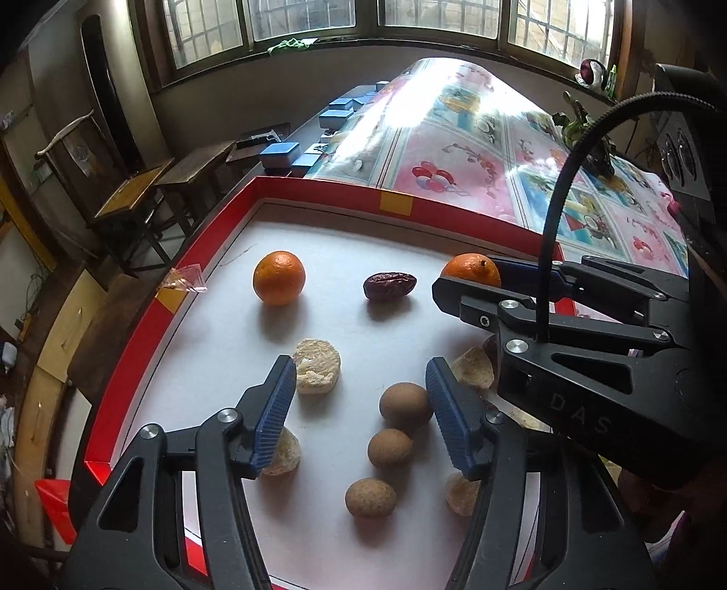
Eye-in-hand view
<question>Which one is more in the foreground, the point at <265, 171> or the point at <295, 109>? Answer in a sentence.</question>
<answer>The point at <265, 171> is nearer the lens.</answer>
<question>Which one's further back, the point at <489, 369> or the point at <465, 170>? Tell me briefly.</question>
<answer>the point at <465, 170></answer>
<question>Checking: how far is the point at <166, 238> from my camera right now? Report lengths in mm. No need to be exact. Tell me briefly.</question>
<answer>Approximately 1401 millimetres.</answer>
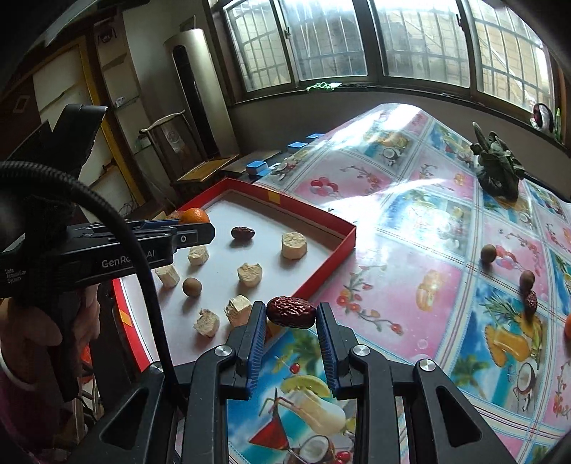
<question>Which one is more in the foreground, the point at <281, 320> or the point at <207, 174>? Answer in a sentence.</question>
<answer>The point at <281, 320> is nearer the lens.</answer>
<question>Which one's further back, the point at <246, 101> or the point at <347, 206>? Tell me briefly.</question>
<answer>the point at <246, 101></answer>
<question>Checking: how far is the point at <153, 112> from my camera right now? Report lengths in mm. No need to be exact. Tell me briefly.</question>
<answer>Approximately 1311 millimetres.</answer>
